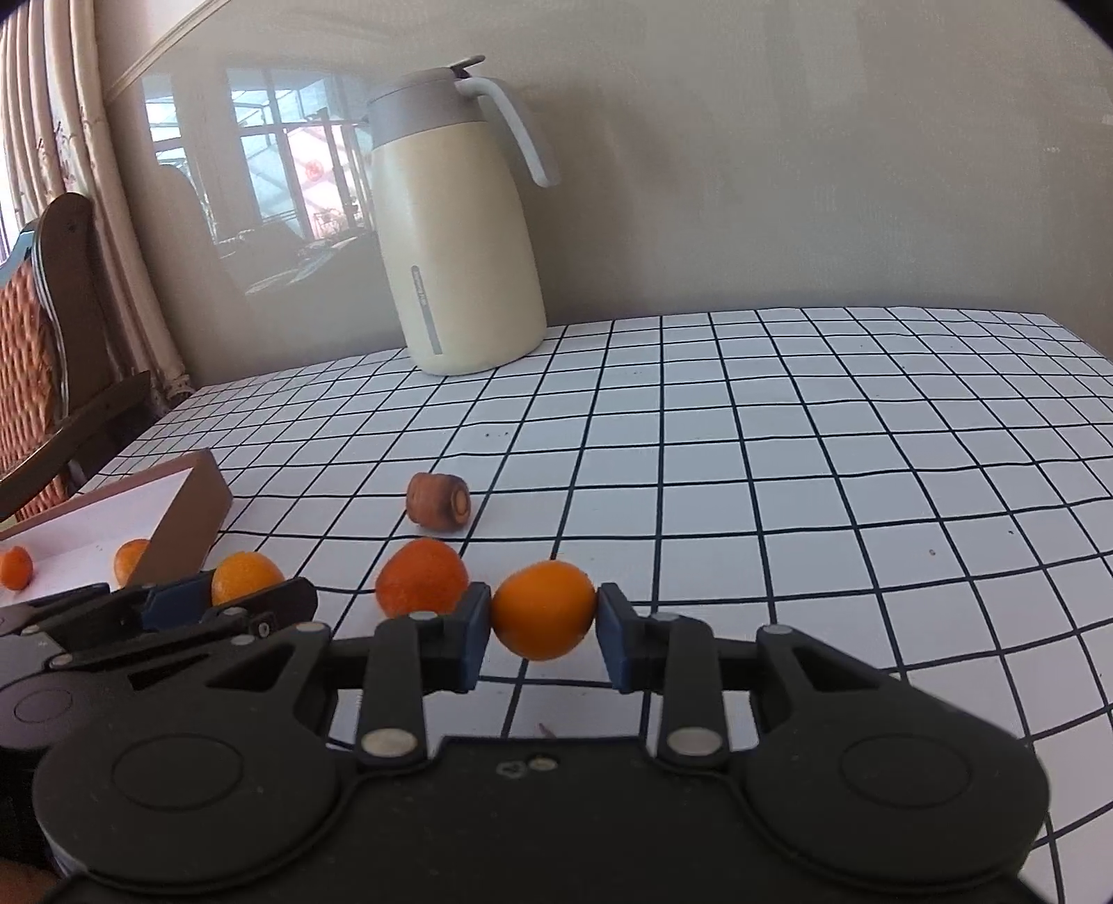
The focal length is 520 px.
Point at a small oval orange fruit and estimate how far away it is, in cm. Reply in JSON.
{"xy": [542, 610], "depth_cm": 12.9}
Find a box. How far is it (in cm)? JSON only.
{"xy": [175, 503], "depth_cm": 25.9}
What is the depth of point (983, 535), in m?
0.176
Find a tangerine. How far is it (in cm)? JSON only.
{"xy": [245, 572], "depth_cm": 17.5}
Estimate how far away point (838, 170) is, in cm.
38.1
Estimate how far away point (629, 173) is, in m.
0.437
